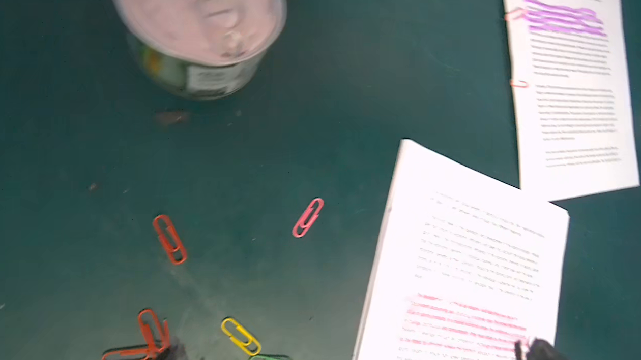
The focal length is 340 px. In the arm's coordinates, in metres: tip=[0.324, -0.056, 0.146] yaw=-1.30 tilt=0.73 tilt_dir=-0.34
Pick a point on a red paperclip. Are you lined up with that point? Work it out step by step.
Red paperclip: pixel (303, 224)
Going straight down, the gripper lands at: (259, 263)
Error right in the image ≈ 0.028 m
Error up in the image ≈ 0.021 m
Image right, in the arm's axes = (cos(yaw), sin(yaw)) = (cos(-1.30), sin(-1.30)) = (0.267, -0.964)
Image up, in the arm's axes = (-sin(yaw), cos(yaw)) = (0.964, 0.267)
Move = error right × image right + error up × image up = 0.028 × (0.267, -0.964) + 0.021 × (0.964, 0.267) = (0.028, -0.021) m
Target = tip + move = (0.324, -0.056) + (0.028, -0.021) = (0.352, -0.077) m
Length of the move = √(0.028² + (-0.021)²) = 0.035 m
Lined up (within 0.02 m)? 0.035 ≥ 0.02, so no
